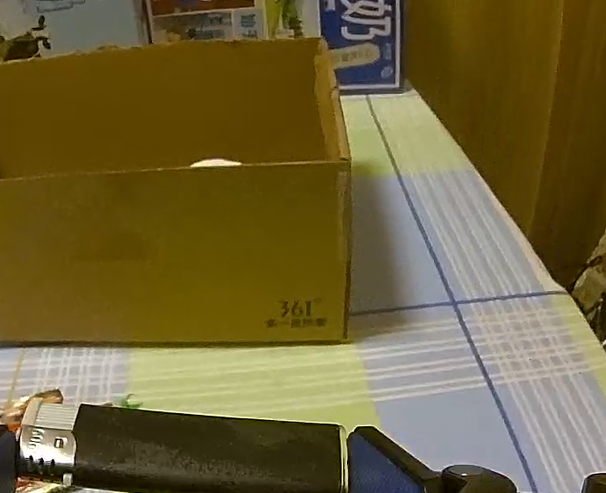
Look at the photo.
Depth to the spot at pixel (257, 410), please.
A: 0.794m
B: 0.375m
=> B
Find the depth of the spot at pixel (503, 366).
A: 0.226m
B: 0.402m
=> B
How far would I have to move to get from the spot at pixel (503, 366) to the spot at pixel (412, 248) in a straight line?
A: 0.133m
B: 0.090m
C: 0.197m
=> A
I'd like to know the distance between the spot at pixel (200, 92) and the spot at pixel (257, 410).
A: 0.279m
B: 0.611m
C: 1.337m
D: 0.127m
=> A
